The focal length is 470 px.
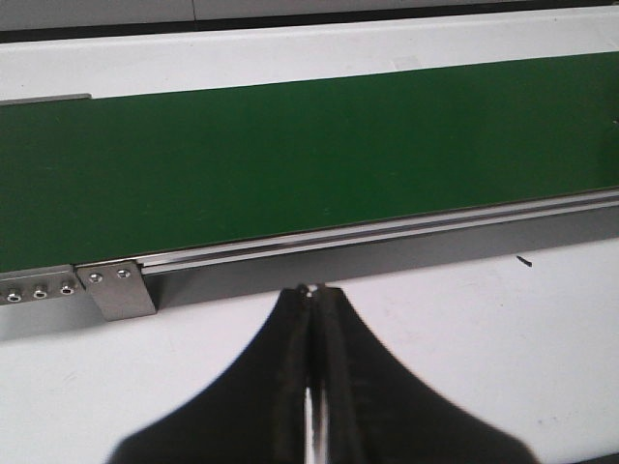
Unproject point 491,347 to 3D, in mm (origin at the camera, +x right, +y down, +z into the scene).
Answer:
(126, 95, 332)

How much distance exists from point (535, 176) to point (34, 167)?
0.345 meters

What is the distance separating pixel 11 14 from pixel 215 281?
379 millimetres

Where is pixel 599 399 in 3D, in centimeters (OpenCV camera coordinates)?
(19.0, 12.4, 31.3)

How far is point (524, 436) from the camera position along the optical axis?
29.8cm

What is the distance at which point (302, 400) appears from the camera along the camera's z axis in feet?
0.253

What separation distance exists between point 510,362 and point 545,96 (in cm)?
21.7

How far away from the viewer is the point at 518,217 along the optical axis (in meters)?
0.333

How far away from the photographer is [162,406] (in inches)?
11.71

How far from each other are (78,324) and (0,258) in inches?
2.91

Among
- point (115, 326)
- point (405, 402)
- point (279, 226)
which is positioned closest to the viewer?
point (405, 402)

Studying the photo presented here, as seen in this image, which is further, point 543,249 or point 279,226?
point 543,249

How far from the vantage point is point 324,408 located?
8.6cm

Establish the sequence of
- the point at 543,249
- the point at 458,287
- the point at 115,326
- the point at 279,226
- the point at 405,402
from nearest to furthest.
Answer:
the point at 405,402
the point at 279,226
the point at 115,326
the point at 458,287
the point at 543,249

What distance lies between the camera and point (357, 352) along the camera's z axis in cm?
8.5

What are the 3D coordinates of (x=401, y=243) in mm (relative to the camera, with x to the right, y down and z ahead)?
(74, 26, 382)

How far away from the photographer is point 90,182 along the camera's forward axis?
0.316 meters

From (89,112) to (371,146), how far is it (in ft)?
0.695

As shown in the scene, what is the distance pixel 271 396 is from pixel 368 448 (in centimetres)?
1.6

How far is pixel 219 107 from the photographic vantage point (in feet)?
1.205

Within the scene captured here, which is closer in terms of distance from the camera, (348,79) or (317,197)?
(317,197)

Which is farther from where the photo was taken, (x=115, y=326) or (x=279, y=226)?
(x=115, y=326)

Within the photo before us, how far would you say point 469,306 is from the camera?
350 millimetres
